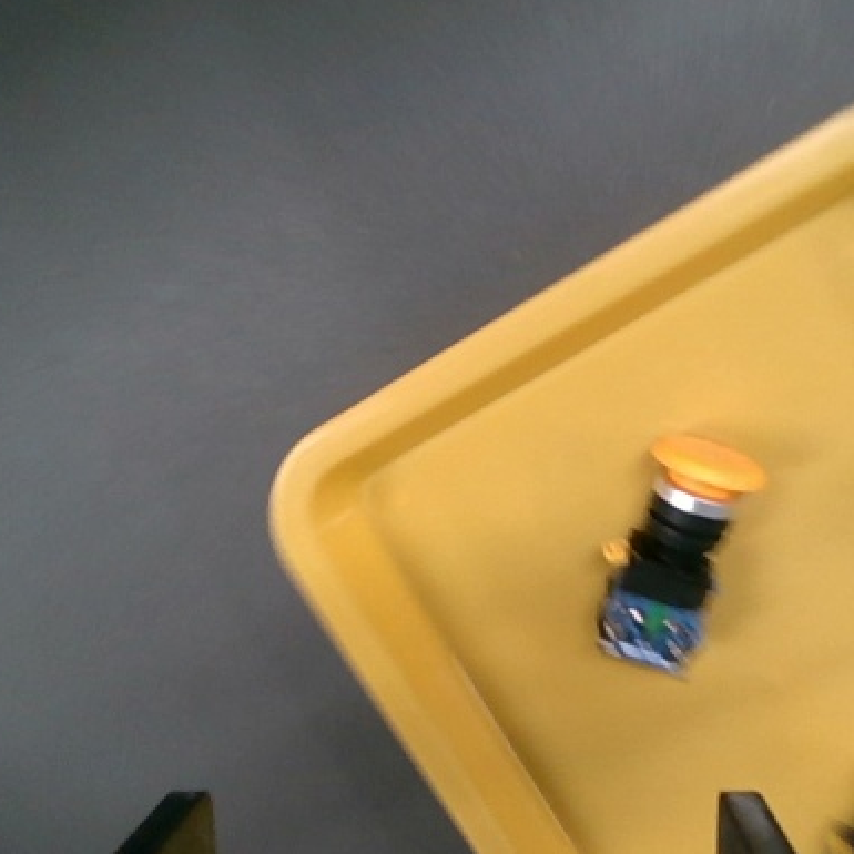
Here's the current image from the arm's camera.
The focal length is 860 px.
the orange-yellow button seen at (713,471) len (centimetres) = 3.7
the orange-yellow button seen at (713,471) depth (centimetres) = 27.7
